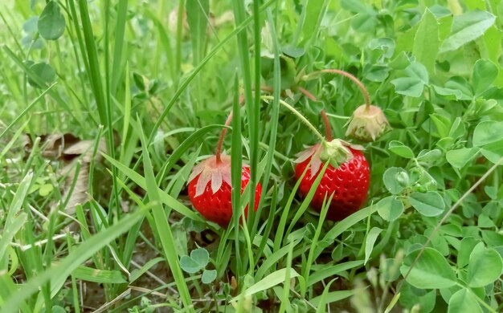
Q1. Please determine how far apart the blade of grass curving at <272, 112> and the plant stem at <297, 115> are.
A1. Roughly 2.3 centimeters

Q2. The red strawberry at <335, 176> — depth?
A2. Roughly 34.0 centimeters

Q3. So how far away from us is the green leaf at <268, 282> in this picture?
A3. Roughly 30.3 centimeters

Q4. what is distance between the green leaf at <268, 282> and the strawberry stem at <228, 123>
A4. Roughly 6.6 centimeters

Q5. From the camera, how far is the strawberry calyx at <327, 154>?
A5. Roughly 32.9 centimeters

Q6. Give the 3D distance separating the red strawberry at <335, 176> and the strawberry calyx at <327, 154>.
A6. Roughly 1.4 centimeters

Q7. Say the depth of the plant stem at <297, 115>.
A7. Roughly 33.1 centimeters

